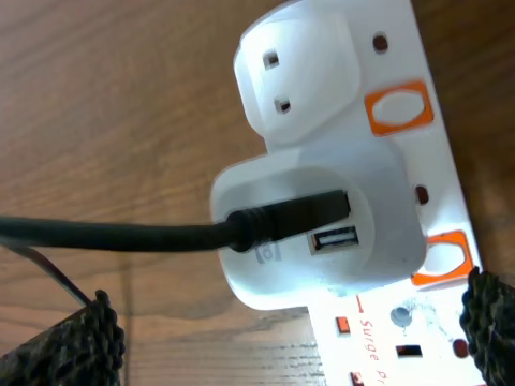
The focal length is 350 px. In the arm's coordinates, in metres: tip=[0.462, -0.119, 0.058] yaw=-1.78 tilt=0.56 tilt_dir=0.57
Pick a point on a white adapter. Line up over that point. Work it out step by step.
White adapter: pixel (359, 253)
Going straight down, the gripper lands at: (294, 304)
Offset right in the image: about 0.020 m
Offset up in the image: about 0.017 m
Image right, in the arm's axes = (cos(yaw), sin(yaw)) = (cos(-1.78), sin(-1.78)) = (-0.208, -0.978)
Image up, in the arm's axes = (-sin(yaw), cos(yaw)) = (0.978, -0.208)
Move = offset right * image right + offset up * image up = 0.020 * (-0.208, -0.978) + 0.017 * (0.978, -0.208) = (0.012, -0.023) m
New position = tip + move = (0.462, -0.119) + (0.012, -0.023) = (0.474, -0.142) m
Distance to move = sqrt(0.012^2 + (-0.023)^2) = 0.026 m
Lined up to begin with (within 0.02 m)? 0.026 >= 0.02, so no
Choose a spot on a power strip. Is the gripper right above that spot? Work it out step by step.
Power strip: pixel (354, 78)
Going straight down, the gripper lands at: (294, 304)
Offset right in the image: about 0.012 m
Offset up in the image: about 0.073 m
Image right, in the arm's axes = (cos(yaw), sin(yaw)) = (cos(-1.78), sin(-1.78)) = (-0.208, -0.978)
Image up, in the arm's axes = (-sin(yaw), cos(yaw)) = (0.978, -0.208)
Move = offset right * image right + offset up * image up = 0.012 * (-0.208, -0.978) + 0.073 * (0.978, -0.208) = (0.069, -0.027) m
New position = tip + move = (0.462, -0.119) + (0.069, -0.027) = (0.531, -0.146) m
Distance to move = sqrt(0.069^2 + (-0.027)^2) = 0.074 m
Lined up (within 0.02 m)? 0.074 >= 0.02, so no
